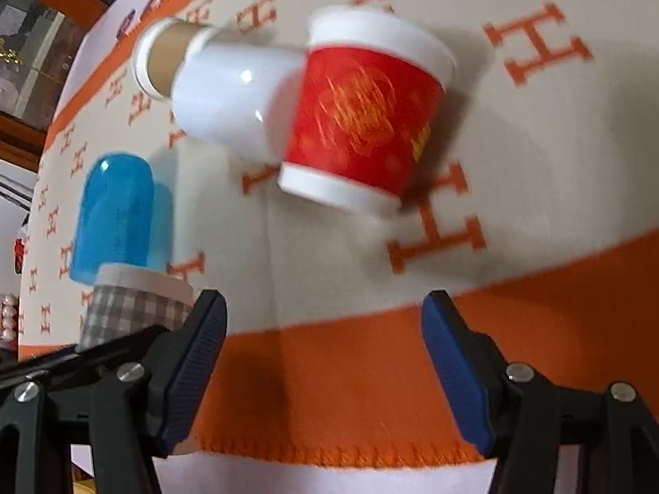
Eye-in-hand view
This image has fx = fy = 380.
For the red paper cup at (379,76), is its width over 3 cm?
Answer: Yes
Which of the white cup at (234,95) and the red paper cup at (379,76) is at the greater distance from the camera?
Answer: The white cup
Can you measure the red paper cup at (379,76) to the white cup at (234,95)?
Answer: 0.089 m
